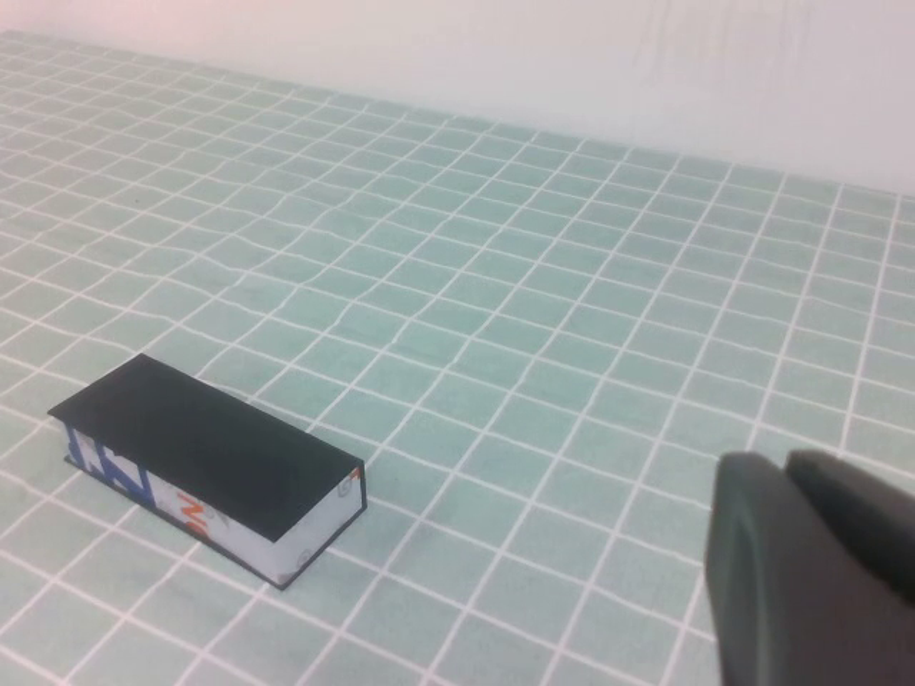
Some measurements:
Looking at the picture, what's the actual width of the case?
(A) 7.4 cm (B) 10.6 cm (C) 5.2 cm (D) 15.1 cm
=> A
the depth at the case?
(A) 19.6 cm (B) 29.8 cm (C) 69.2 cm (D) 45.4 cm
=> D
